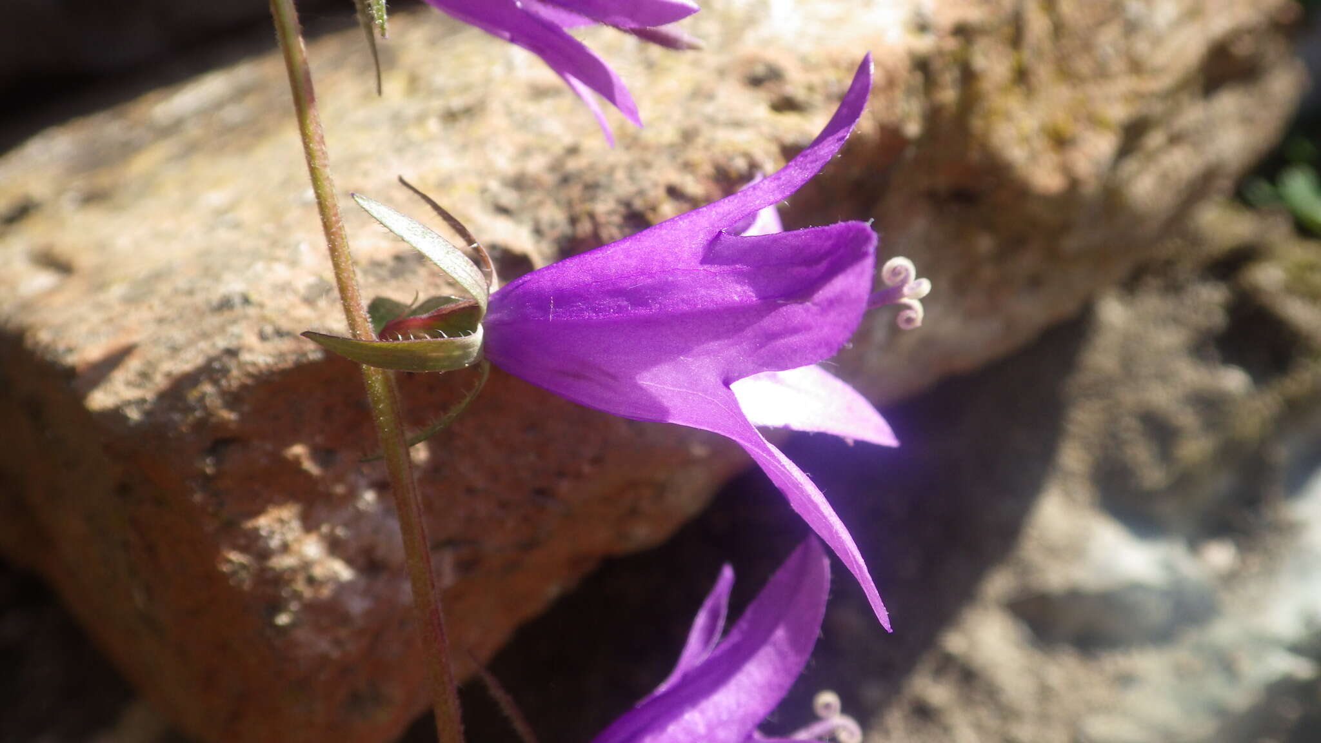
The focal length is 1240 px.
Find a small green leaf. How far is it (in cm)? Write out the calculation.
Pixel: (407, 352)
Endpoints: (303, 336), (481, 355)
Size in pixels = sqrt((481 - 303)^2 + (355 - 336)^2) = 179 px
Physical size: about 1.0 cm
Depth = focal length * physical size / size in pixels = 1240 * 1.0 / 179 = 6.9 cm
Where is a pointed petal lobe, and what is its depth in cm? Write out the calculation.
Pixel: (703, 629)
Endpoints: (653, 696), (733, 570)
Size in pixels = sqrt((733 - 653)^2 + (696 - 570)^2) = 149 px
Physical size: about 1.1 cm
Depth = focal length * physical size / size in pixels = 1240 * 1.1 / 149 = 9.2 cm
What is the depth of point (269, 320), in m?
0.093
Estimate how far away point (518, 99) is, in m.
0.112
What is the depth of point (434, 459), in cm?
9.9
